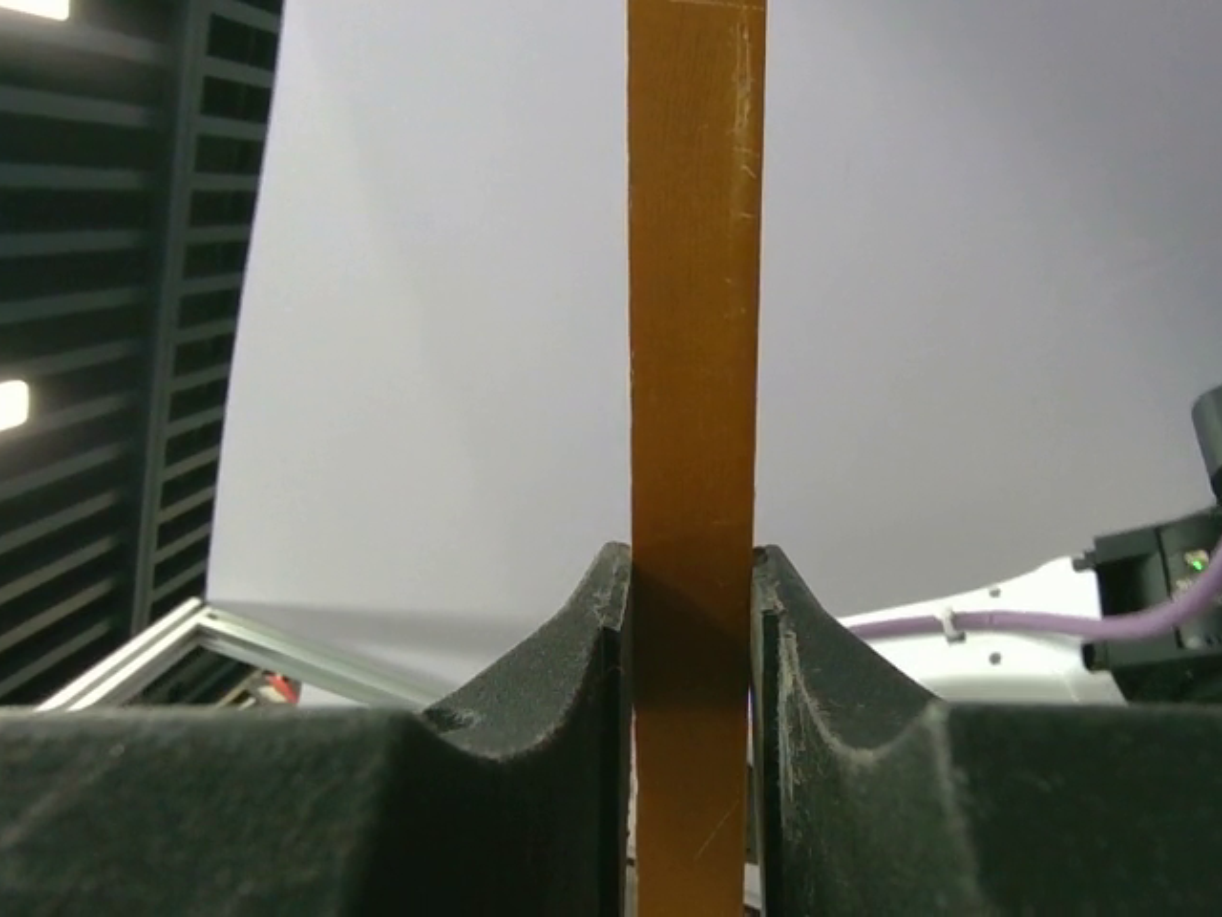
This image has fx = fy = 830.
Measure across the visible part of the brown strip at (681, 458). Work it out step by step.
Real size ≈ 1.9 cm
Endpoints: (632, 458), (753, 458)
Size in pixels = 753 − 632 = 121 px
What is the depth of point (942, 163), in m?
0.639
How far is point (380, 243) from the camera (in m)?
0.723
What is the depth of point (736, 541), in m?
0.134
